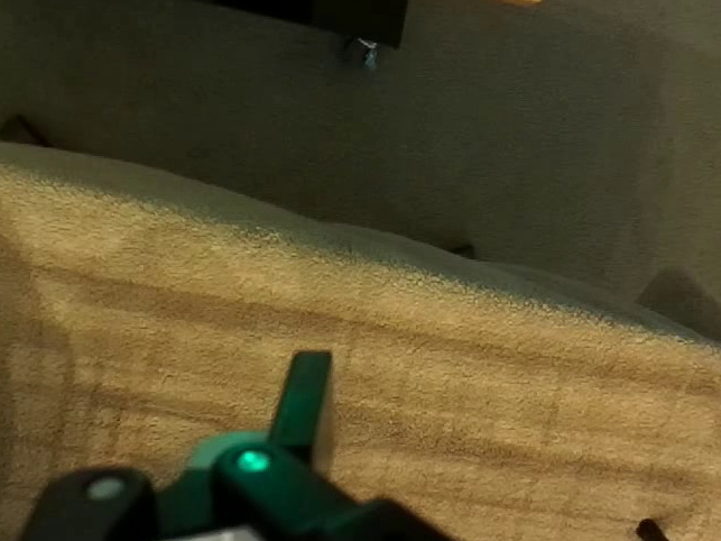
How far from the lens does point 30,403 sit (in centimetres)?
55.9

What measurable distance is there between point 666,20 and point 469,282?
0.810m

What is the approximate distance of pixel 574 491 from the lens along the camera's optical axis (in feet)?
2.053

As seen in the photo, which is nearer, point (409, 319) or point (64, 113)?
point (409, 319)

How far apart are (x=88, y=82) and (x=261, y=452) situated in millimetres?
1107

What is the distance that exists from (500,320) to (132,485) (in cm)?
49.6

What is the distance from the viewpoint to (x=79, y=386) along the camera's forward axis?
561 mm

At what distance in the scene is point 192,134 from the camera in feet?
3.799

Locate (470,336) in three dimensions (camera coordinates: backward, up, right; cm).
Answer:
(-58.7, -4.7, 7.9)

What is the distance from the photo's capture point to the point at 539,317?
23.23 inches

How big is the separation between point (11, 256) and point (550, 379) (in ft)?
1.246

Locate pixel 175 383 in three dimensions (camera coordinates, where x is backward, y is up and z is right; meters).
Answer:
(-0.567, -0.078, -0.126)

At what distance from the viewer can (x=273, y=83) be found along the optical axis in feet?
3.795

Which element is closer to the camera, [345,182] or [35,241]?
[35,241]

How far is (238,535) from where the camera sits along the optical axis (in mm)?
112

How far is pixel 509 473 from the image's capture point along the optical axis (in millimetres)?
615

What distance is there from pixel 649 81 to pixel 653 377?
0.732m

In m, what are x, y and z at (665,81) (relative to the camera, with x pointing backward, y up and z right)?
(-1.216, 0.281, 0.454)

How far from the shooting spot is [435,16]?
1.164 meters

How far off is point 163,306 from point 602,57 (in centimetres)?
87.4

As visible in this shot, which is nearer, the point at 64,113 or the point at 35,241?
the point at 35,241
